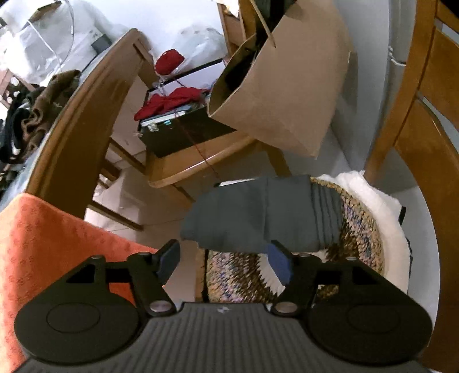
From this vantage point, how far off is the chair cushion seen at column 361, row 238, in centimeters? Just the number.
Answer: 33.3
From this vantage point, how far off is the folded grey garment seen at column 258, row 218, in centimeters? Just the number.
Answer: 37.8
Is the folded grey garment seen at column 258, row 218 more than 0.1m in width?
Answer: Yes
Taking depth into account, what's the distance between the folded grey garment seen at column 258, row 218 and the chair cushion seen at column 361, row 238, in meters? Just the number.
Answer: 0.203
